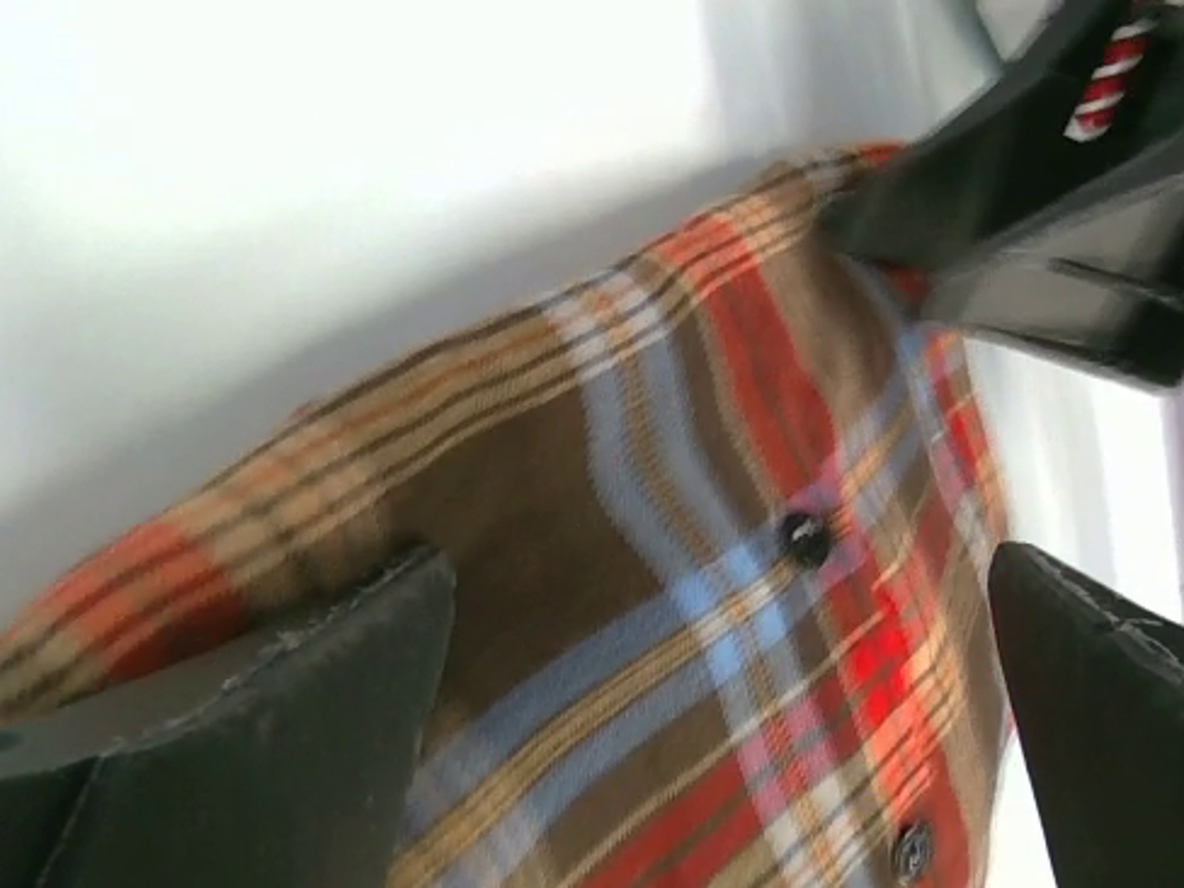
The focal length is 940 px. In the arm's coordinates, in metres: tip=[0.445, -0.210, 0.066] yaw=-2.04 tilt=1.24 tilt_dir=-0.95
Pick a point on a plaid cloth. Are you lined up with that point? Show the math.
Plaid cloth: at (692, 736)
Going straight down, the gripper lands at: (637, 567)
Gap right in the image ~ 0.015 m
Gap up in the image ~ -0.030 m
Image right, in the arm's axes = (cos(yaw), sin(yaw)) = (cos(-2.04), sin(-2.04)) = (-0.452, -0.892)
Image up, in the arm's axes = (-sin(yaw), cos(yaw)) = (0.892, -0.452)
Move = gap right * image right + gap up * image up = 0.015 * (-0.452, -0.892) + (-0.030) * (0.892, -0.452) = (-0.034, 0.000) m
Target = tip + move = (0.445, -0.210) + (-0.034, 0.000) = (0.411, -0.210) m
Distance to move = sqrt((-0.034)**2 + 0.000**2) = 0.034 m
Lined up (within 0.02 m)? 0.034 >= 0.02, so no
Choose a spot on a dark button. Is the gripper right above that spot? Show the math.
Dark button: at (913, 847)
Going straight down, the gripper lands at: (637, 567)
Gap right in the image ~ 0.089 m
Gap up in the image ~ -0.067 m
Image right, in the arm's axes = (cos(yaw), sin(yaw)) = (cos(-2.04), sin(-2.04)) = (-0.452, -0.892)
Image up, in the arm's axes = (-sin(yaw), cos(yaw)) = (0.892, -0.452)
Move = gap right * image right + gap up * image up = 0.089 * (-0.452, -0.892) + (-0.067) * (0.892, -0.452) = (-0.100, -0.049) m
Target = tip + move = (0.445, -0.210) + (-0.100, -0.049) = (0.345, -0.259) m
Distance to move = sqrt((-0.100)**2 + (-0.049)**2) = 0.111 m
Lined up (within 0.02 m)? 0.111 >= 0.02, so no
